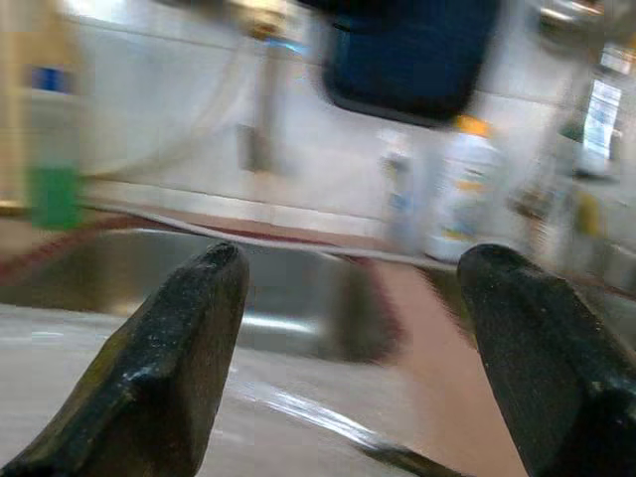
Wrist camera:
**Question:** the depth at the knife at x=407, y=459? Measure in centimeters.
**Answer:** 23.2 centimeters

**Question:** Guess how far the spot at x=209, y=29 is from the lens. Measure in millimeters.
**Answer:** 628 millimeters

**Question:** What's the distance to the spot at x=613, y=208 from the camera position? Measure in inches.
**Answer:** 27.1 inches

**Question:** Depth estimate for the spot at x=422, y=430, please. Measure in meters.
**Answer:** 0.260 meters

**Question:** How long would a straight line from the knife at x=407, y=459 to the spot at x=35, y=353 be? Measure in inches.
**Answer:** 9.6 inches

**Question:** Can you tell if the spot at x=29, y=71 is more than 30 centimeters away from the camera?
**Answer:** yes

